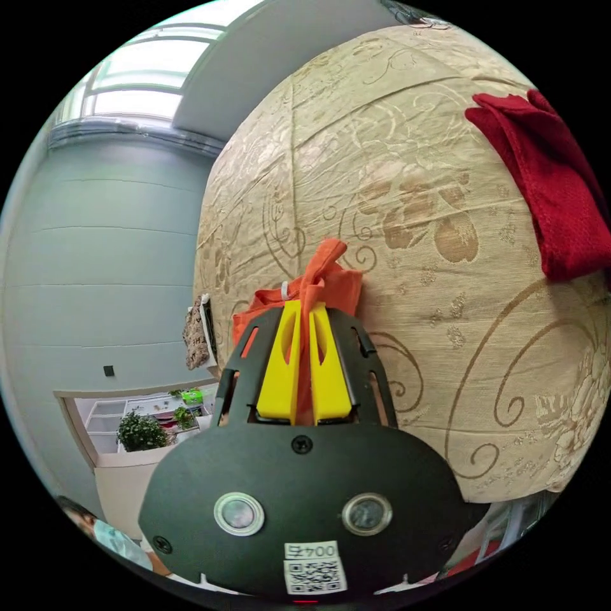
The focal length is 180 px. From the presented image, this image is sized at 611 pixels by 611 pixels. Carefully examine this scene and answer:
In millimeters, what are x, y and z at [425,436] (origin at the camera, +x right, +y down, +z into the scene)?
(242, 256, 265)

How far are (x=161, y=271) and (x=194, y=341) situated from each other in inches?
58.40

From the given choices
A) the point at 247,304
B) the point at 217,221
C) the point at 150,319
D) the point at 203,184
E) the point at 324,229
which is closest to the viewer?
the point at 324,229

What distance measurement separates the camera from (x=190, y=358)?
3.588ft

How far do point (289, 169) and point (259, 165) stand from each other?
0.294 m

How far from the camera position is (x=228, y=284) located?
876 mm

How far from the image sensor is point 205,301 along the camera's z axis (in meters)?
1.084

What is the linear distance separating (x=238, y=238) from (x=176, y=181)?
7.784 ft

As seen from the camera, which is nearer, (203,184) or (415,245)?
(415,245)

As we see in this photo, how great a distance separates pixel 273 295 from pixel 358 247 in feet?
1.062

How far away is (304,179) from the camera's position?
0.483m

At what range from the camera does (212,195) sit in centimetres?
121.8

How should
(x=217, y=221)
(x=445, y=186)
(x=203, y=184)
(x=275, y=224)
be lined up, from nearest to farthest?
(x=445, y=186) → (x=275, y=224) → (x=217, y=221) → (x=203, y=184)

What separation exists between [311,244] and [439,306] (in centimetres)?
35.4

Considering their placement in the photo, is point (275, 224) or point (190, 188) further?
point (190, 188)

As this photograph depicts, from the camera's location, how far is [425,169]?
0.250 meters

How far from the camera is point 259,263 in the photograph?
66.4 centimetres

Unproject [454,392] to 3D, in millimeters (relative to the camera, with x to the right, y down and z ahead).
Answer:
(268, 147, 240)

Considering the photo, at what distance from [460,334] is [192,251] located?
8.931 ft

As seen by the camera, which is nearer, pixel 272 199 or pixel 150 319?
pixel 272 199

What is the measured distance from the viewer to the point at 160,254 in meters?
1.739

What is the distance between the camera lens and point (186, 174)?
181.8 centimetres

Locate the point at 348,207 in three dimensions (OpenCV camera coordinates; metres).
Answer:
(0.099, -0.257, 0.391)
